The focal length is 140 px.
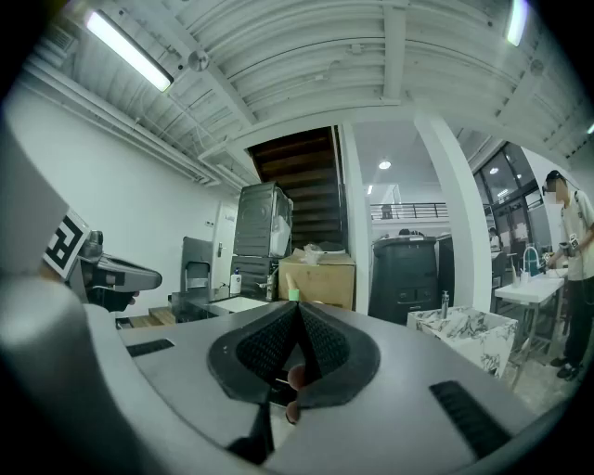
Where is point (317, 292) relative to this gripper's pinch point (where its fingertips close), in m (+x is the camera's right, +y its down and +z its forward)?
(0.144, 0.357, 0.790)

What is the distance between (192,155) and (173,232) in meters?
1.472

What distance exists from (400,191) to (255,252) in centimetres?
700.7

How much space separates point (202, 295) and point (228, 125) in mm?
2201

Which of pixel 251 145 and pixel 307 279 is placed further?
pixel 251 145

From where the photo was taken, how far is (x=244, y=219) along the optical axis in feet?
5.122

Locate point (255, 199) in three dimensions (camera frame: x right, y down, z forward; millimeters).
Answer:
(-483, -370, 1572)

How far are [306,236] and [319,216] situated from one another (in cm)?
60.7

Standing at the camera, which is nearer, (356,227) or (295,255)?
(356,227)

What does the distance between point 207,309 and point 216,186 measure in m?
3.132

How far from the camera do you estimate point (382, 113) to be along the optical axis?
114.7 cm

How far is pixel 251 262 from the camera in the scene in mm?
1419

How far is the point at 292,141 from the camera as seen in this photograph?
1.840 metres

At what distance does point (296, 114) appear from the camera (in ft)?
4.338

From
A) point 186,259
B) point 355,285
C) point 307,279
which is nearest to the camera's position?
point 307,279

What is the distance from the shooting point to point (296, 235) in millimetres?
3178

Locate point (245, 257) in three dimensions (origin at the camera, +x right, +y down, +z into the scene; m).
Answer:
(-0.560, 0.277, 1.453)

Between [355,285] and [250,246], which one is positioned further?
[250,246]

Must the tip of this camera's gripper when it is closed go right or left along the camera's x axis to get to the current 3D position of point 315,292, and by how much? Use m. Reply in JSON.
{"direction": "right", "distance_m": 0.126}

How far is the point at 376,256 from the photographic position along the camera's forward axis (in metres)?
1.219

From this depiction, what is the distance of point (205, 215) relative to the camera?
2695mm

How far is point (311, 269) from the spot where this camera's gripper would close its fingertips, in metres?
0.844

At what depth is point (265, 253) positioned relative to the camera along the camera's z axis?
1386mm

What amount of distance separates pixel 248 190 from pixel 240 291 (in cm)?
116.8

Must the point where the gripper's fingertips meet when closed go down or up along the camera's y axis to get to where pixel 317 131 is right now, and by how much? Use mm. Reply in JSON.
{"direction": "up", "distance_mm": 1466}

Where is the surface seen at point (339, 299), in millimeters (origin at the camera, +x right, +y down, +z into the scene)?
(275, 444, 853)

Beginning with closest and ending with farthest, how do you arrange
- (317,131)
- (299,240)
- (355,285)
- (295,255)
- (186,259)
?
1. (355,285)
2. (295,255)
3. (317,131)
4. (186,259)
5. (299,240)
